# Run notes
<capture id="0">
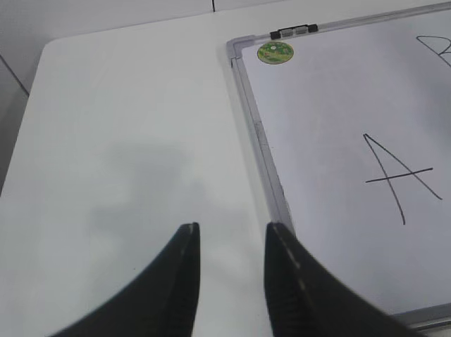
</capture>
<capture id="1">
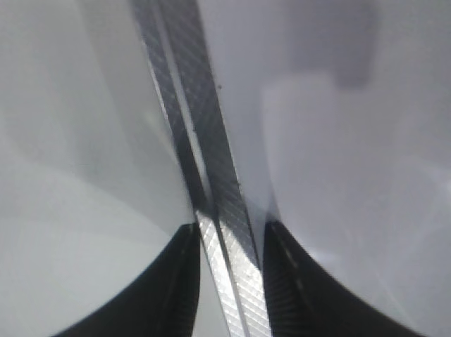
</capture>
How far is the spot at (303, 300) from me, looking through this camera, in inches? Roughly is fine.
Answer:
Relative to the camera, the spot at (303, 300) sits at a depth of 3 inches.
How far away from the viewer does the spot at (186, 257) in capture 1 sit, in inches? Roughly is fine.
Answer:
The depth at the spot at (186, 257) in capture 1 is 4 inches.
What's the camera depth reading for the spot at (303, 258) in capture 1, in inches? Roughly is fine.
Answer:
The spot at (303, 258) in capture 1 appears at a camera distance of 4 inches.
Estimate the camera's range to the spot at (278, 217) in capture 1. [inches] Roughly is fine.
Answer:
The spot at (278, 217) in capture 1 has a depth from the camera of 5 inches.
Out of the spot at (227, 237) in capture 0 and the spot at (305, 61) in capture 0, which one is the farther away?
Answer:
Of the pair the spot at (227, 237) in capture 0 and the spot at (305, 61) in capture 0, the one farther out is the spot at (305, 61) in capture 0.
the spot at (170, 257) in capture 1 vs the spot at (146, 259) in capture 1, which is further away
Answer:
When the spot at (170, 257) in capture 1 and the spot at (146, 259) in capture 1 are compared by camera distance, the farther is the spot at (146, 259) in capture 1.
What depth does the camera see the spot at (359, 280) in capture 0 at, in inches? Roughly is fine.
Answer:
The photo places the spot at (359, 280) in capture 0 at a depth of 14 inches.
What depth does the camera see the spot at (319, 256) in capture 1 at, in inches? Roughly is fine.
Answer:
The estimated depth of the spot at (319, 256) in capture 1 from the camera is 6 inches.
